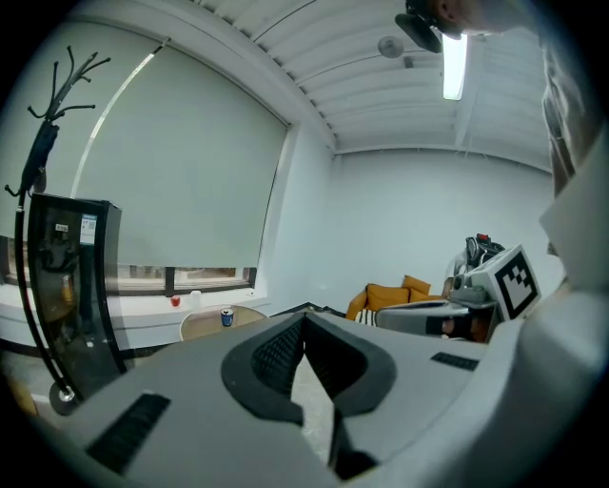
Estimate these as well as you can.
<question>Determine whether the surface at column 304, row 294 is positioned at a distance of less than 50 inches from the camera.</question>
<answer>no</answer>
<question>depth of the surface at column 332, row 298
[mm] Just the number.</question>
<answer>2146</answer>
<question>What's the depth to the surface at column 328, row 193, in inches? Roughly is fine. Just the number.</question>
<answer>90</answer>
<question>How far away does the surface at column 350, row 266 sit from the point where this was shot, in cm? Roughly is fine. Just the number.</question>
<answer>205</answer>
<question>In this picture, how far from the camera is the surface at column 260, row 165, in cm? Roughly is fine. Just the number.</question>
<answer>140</answer>
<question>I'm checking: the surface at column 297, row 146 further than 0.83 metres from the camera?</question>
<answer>yes</answer>
